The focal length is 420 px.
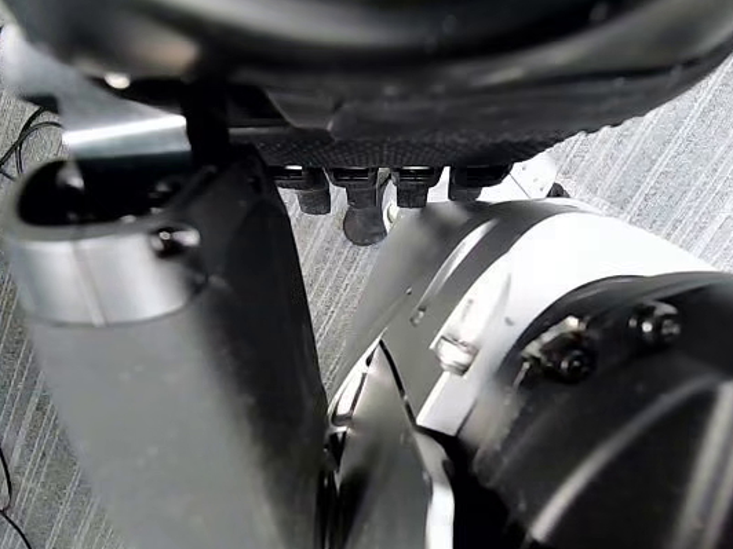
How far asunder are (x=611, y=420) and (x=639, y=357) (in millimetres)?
11

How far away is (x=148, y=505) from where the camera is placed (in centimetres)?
6.1

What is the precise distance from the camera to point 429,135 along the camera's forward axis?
64mm

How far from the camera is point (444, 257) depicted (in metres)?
0.13

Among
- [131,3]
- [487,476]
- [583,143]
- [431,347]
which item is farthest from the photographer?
[583,143]

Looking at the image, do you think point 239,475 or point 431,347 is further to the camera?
point 431,347

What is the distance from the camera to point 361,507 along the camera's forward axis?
0.09m

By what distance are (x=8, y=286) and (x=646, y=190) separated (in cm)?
95.3

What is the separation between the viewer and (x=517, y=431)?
0.07 metres

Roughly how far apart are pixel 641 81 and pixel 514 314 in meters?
0.05

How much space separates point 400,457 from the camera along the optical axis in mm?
81

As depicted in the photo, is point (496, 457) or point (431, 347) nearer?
point (496, 457)

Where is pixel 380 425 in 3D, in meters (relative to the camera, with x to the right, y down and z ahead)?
(0.004, 0.036, 0.097)

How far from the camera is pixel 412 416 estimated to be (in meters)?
0.09

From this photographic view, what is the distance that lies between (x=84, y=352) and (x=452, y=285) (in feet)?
0.26

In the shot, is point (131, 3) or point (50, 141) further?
point (50, 141)

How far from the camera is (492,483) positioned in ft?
0.23

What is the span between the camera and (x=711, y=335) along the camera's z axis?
0.186ft

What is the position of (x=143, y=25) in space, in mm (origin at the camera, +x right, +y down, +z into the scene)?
(-22, -25, 44)

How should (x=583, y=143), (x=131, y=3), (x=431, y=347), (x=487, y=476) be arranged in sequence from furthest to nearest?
(x=583, y=143)
(x=431, y=347)
(x=487, y=476)
(x=131, y=3)

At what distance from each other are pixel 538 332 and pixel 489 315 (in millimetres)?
11

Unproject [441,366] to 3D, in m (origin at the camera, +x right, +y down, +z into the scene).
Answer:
(0.016, 0.020, 0.089)

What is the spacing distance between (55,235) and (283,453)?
0.139 ft
